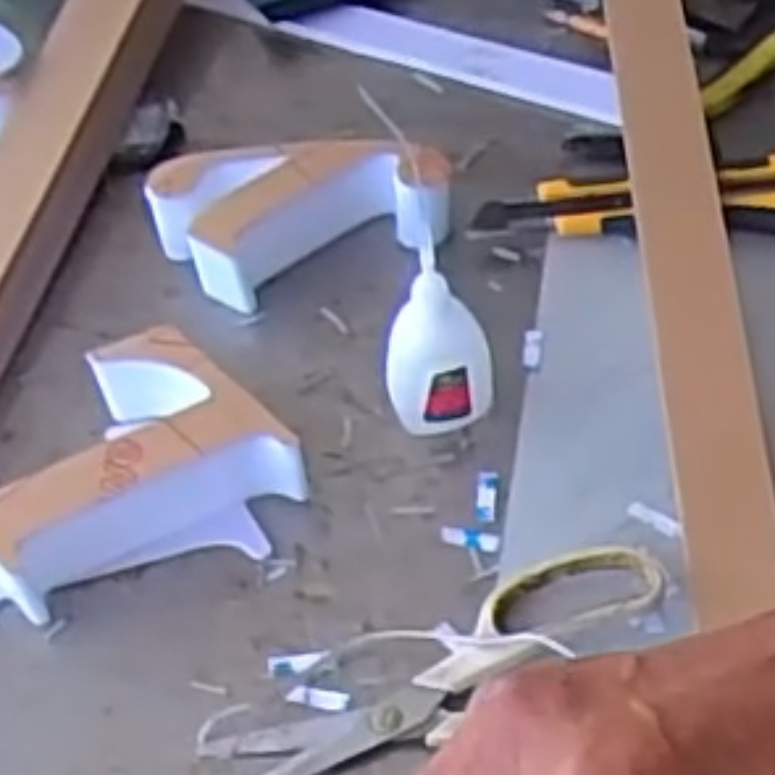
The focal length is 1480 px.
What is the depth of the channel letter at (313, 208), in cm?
70.2
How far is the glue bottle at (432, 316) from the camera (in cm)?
60.9
